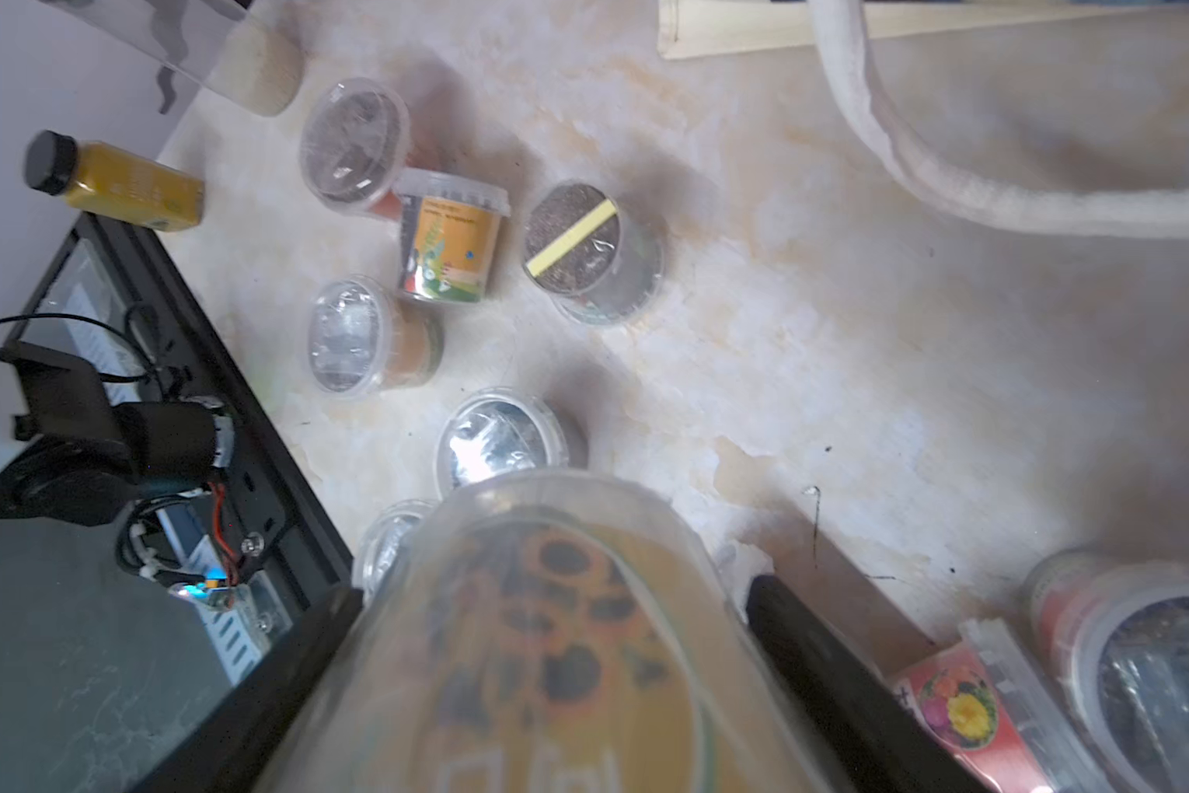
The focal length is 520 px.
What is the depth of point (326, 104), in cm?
33.8
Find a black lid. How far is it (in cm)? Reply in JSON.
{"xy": [51, 163], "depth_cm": 37.7}
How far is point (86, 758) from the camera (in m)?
0.413
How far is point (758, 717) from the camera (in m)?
0.068
